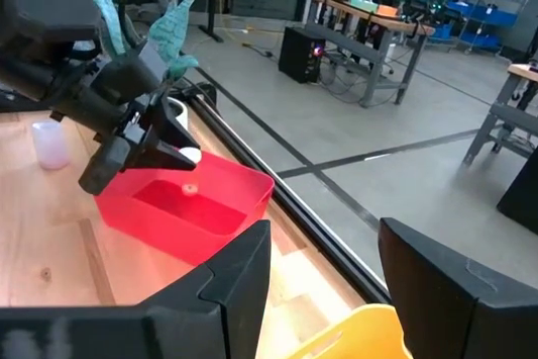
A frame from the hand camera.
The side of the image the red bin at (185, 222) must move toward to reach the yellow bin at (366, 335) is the right.
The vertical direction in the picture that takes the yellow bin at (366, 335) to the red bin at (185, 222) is up.
